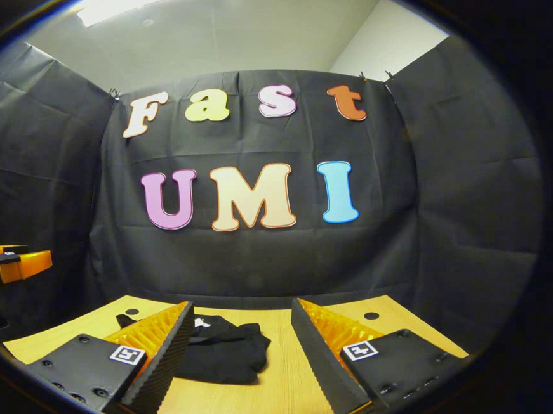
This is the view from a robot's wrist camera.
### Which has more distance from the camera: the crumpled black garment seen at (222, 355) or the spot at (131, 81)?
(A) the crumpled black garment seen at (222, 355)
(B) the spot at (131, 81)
(B)

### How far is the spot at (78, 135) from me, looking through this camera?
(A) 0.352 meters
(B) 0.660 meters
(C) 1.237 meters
(B)

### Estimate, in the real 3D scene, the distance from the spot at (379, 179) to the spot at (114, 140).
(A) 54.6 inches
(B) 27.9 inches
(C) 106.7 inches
(A)

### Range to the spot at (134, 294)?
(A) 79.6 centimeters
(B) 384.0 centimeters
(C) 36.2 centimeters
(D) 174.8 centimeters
(A)

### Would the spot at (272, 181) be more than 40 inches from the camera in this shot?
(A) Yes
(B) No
(B)

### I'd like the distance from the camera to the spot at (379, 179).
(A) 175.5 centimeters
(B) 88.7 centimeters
(B)

